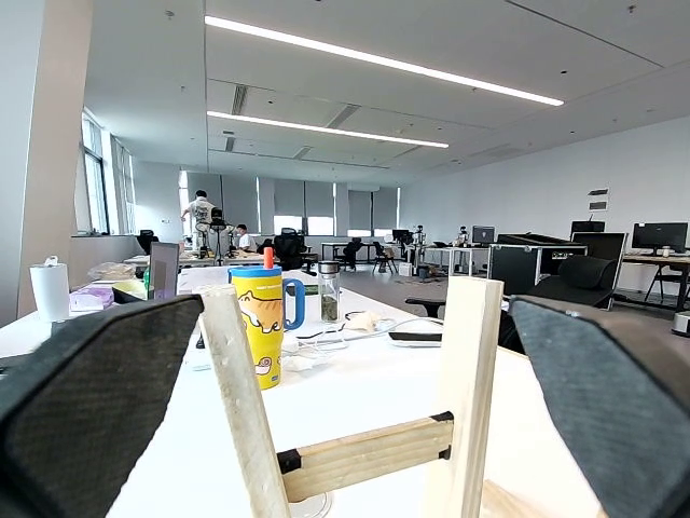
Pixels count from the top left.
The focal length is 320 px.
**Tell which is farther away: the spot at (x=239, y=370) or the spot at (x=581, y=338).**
spot at (x=239, y=370)

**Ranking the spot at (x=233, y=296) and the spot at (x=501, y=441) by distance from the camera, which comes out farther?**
spot at (x=501, y=441)

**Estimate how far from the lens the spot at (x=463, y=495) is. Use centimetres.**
20.6

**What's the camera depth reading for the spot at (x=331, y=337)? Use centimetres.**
82.2

